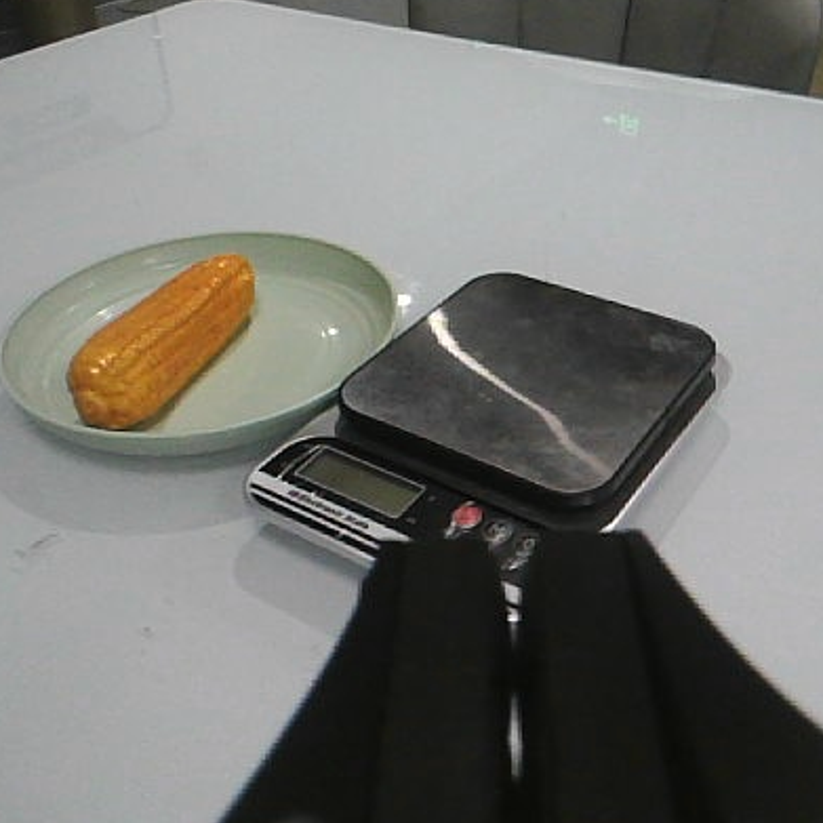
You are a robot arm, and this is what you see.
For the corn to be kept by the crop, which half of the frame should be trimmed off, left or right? right
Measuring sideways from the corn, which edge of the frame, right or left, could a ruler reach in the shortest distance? left
